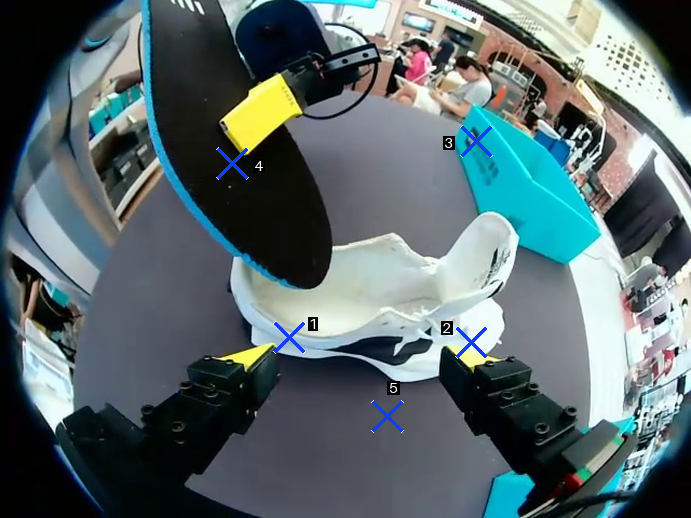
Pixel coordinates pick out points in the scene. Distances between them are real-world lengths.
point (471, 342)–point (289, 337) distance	0.160 metres
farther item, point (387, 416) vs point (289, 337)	point (387, 416)
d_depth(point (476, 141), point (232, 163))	0.349 metres
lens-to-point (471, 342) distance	0.187 metres
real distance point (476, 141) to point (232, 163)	0.535 metres
